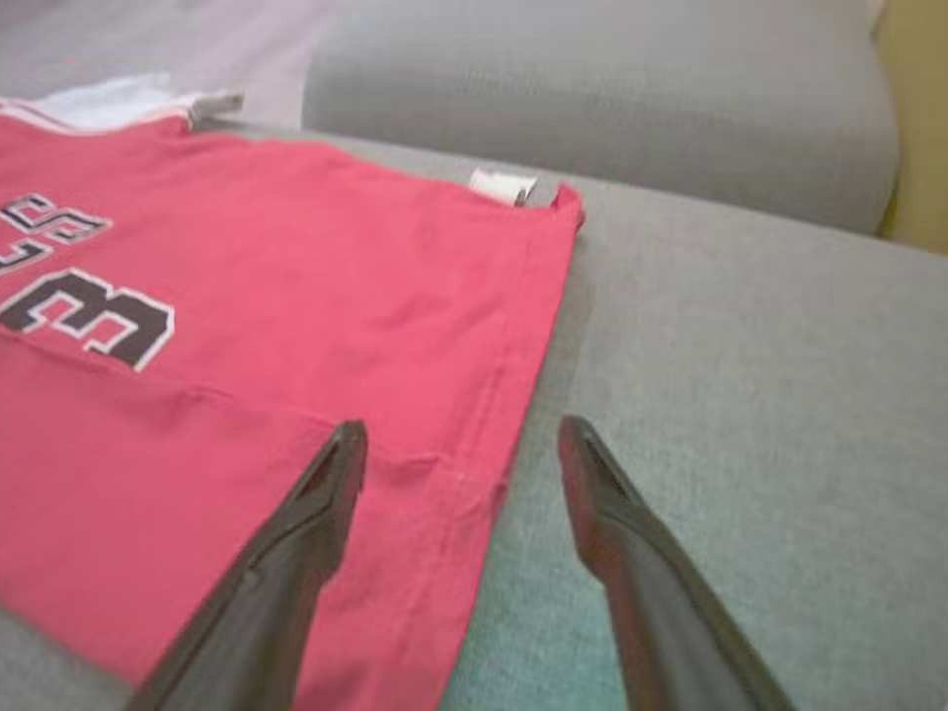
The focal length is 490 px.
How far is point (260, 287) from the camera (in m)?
0.197
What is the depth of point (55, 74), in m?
1.152
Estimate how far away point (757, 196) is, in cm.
39.8
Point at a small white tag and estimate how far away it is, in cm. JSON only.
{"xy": [505, 186], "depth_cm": 24.7}
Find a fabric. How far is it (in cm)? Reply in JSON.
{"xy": [711, 100], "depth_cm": 38.2}
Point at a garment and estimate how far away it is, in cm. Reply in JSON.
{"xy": [280, 289], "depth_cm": 19.6}
